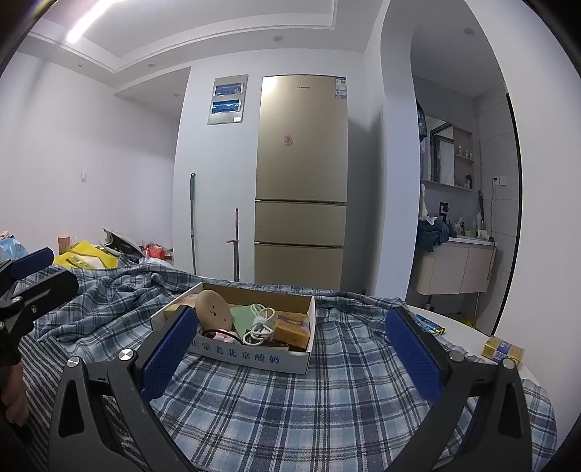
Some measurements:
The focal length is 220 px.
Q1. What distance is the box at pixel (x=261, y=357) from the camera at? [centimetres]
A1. 26 cm.

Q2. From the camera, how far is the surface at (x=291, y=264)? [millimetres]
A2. 1297 mm.

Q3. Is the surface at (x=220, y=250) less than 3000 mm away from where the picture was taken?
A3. Yep.

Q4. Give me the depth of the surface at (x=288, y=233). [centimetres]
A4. 127 cm.

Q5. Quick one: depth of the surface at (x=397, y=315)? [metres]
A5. 0.10 m.

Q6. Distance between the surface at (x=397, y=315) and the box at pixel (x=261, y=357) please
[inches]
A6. 8 in.

